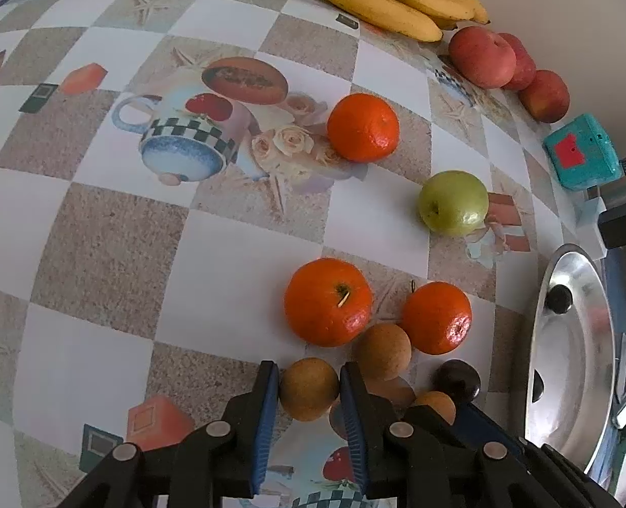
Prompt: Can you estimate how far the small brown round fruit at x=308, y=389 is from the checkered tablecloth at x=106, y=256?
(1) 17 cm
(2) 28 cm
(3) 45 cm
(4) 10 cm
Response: (4)

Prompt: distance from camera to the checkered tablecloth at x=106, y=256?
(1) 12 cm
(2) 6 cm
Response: (1)

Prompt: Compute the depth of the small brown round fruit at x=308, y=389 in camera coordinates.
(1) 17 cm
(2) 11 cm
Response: (2)

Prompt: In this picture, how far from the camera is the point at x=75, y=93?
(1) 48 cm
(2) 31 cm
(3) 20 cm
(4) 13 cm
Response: (4)

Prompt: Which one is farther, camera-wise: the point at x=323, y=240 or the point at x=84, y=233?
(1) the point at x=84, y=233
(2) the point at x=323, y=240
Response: (2)

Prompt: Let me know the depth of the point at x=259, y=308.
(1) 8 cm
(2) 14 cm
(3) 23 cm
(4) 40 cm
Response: (2)

